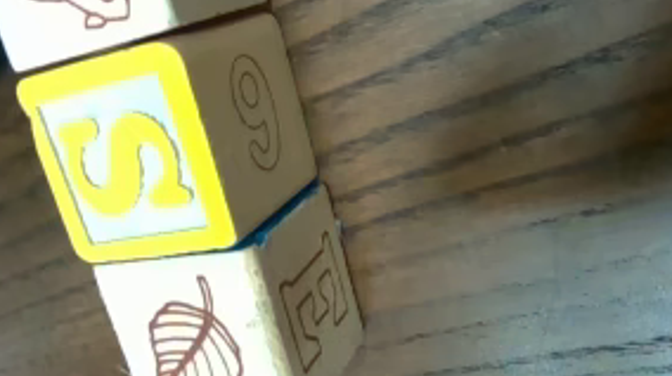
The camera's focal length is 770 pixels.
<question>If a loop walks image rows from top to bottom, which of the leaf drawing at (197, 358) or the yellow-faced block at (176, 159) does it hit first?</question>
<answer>the yellow-faced block</answer>
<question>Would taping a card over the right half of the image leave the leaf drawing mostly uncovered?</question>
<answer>yes</answer>
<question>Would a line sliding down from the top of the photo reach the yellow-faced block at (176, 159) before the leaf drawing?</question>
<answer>yes</answer>
